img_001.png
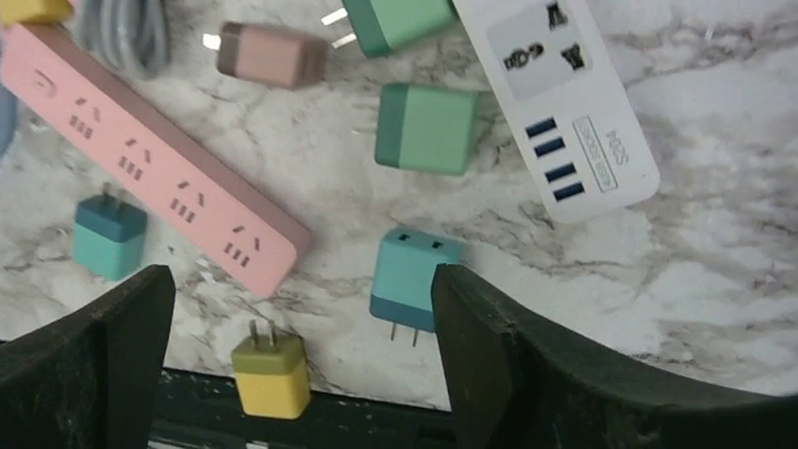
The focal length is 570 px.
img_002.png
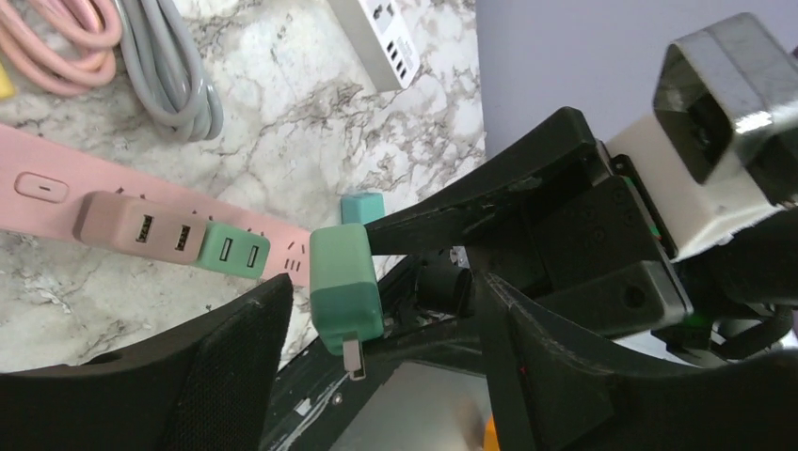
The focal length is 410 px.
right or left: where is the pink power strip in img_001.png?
left
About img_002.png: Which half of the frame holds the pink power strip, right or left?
left
